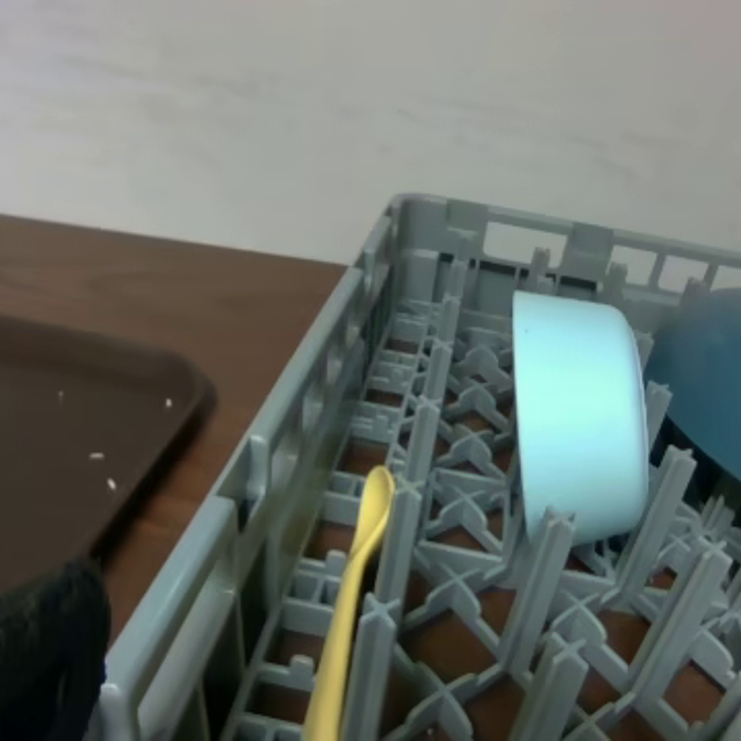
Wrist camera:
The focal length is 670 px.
distance from fingertips to the light blue cup near (583, 441)? -> 0.167 m.
